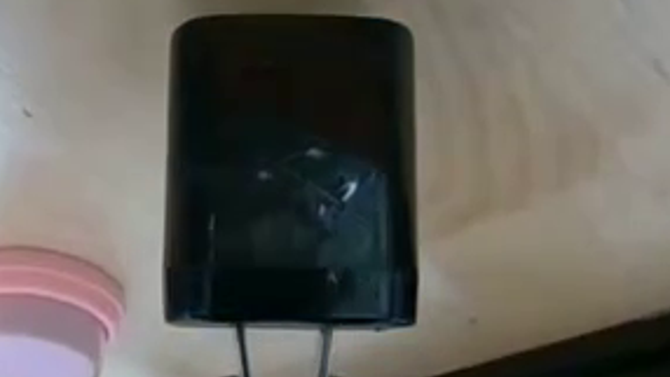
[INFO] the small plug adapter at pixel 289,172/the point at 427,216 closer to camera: the small plug adapter at pixel 289,172
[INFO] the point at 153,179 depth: 14.4 cm
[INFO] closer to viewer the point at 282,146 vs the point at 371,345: the point at 282,146
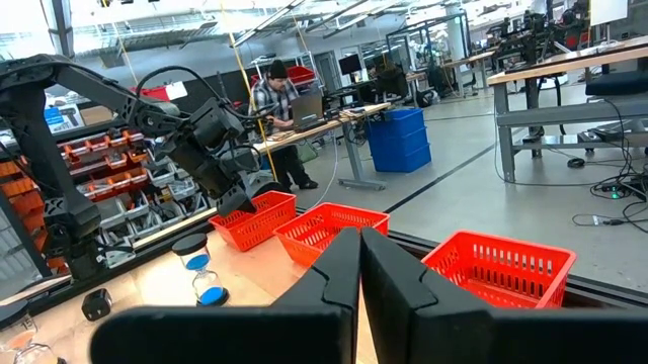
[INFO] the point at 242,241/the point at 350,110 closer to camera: the point at 242,241
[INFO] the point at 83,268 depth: 61.4 cm
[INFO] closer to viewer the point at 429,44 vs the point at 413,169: the point at 413,169
